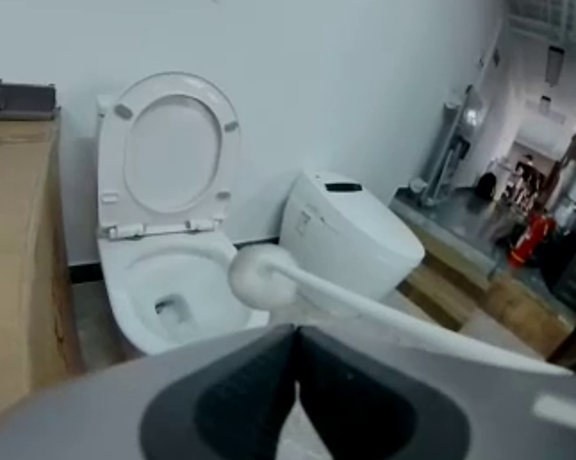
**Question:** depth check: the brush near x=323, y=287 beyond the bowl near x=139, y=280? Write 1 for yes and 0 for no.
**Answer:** 0

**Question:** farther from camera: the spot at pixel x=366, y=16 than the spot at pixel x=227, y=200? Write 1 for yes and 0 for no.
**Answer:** 1

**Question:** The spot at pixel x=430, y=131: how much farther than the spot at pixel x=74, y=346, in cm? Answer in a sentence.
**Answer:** It's 152.1 centimeters deeper.

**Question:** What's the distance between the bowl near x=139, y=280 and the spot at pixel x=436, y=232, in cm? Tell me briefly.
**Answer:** Looks like 214.9 centimeters.

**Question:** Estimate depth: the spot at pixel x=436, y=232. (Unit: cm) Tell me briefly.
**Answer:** Depth: 208.1 centimeters.

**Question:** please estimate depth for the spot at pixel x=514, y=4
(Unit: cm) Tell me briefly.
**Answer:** Depth: 184.2 centimeters.

